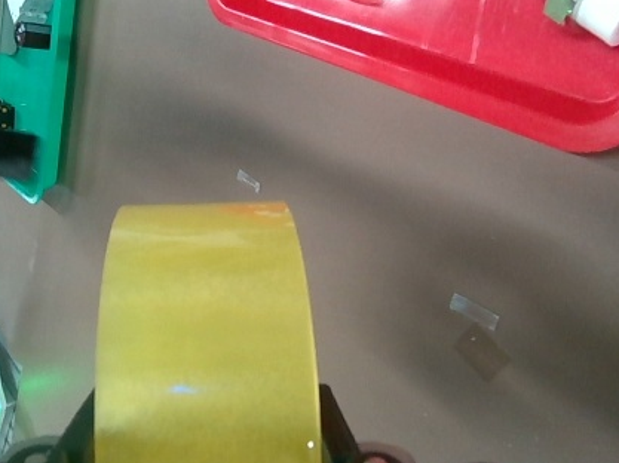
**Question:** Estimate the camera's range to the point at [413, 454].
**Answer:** 40.8 cm

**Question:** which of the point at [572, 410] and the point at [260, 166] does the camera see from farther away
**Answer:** the point at [260, 166]

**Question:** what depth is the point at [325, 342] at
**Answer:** 44.6 cm

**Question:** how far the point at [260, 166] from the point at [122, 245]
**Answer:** 32.9 cm

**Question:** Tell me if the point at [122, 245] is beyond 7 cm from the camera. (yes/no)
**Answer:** yes

